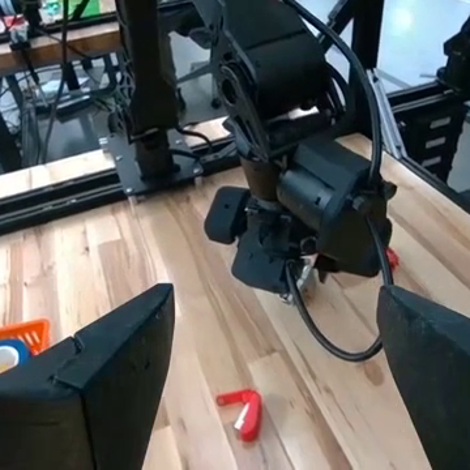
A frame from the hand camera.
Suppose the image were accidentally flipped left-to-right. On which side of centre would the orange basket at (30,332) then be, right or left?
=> Right
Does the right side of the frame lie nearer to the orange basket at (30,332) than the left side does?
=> No
